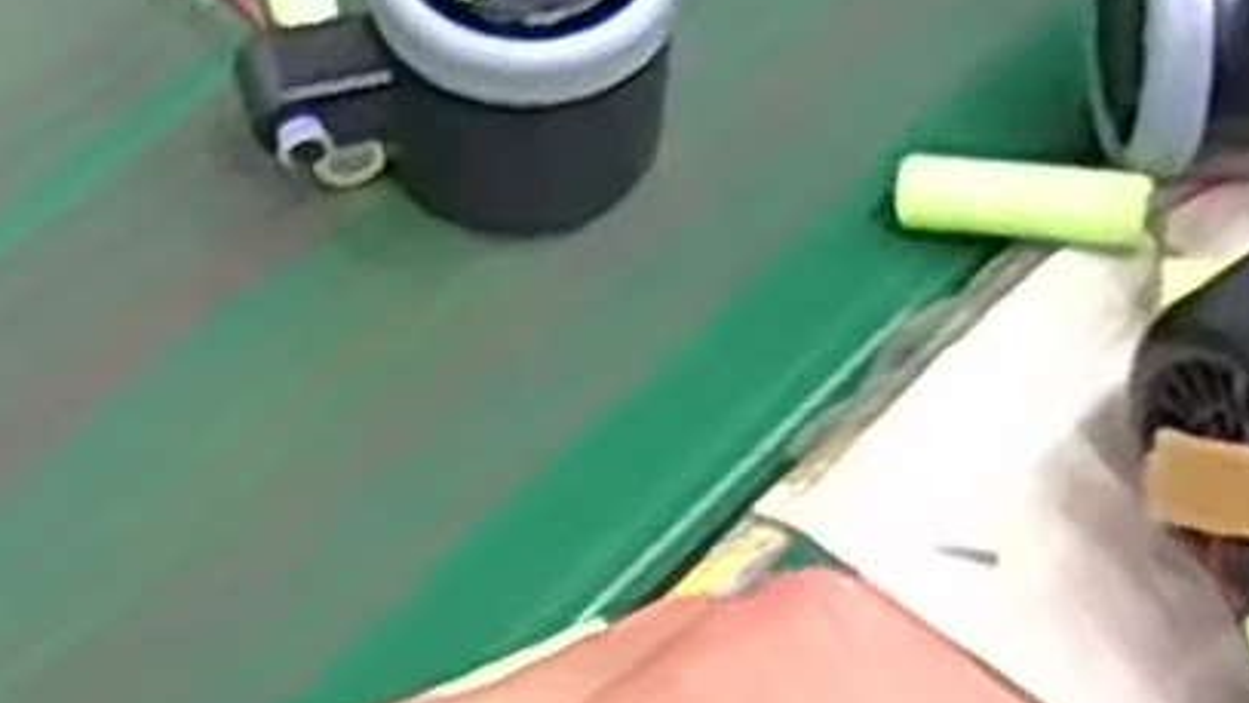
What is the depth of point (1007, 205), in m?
0.461
